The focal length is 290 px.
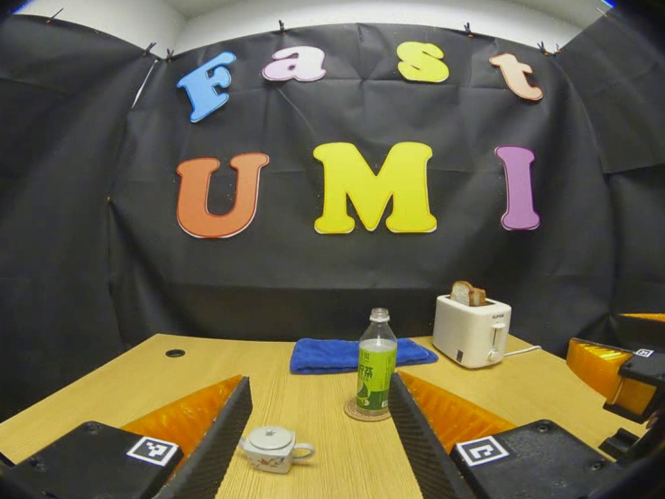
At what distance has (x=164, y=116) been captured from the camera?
85.0cm

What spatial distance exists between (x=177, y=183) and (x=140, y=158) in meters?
0.205

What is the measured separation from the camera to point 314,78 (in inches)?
32.34

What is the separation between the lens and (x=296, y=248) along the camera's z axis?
78.1 cm

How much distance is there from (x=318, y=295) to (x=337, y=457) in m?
0.505

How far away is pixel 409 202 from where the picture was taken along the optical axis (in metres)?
0.765

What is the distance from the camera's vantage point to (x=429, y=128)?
77.7cm

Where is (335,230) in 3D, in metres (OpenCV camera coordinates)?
(0.008, -0.059, 0.781)

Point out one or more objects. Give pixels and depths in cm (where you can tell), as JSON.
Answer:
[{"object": "white toaster", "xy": [470, 329], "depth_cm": 53.5}, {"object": "round coaster", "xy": [367, 412], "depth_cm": 39.3}, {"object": "small white teapot", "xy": [273, 448], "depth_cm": 24.1}, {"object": "water bottle", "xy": [376, 373]}, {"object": "folded blue cloth", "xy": [338, 354], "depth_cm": 61.7}]

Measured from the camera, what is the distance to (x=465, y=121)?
76.3cm

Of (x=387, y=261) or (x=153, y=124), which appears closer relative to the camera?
(x=387, y=261)

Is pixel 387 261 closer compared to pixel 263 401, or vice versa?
pixel 263 401

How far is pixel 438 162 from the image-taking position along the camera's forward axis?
0.764m

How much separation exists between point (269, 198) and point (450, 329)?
626 millimetres

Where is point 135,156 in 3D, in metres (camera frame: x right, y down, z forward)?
(-0.695, -0.389, 0.807)

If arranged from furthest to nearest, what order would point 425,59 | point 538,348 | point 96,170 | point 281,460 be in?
1. point 425,59
2. point 96,170
3. point 538,348
4. point 281,460

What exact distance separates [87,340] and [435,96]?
1.440 m

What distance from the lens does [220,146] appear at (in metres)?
0.846
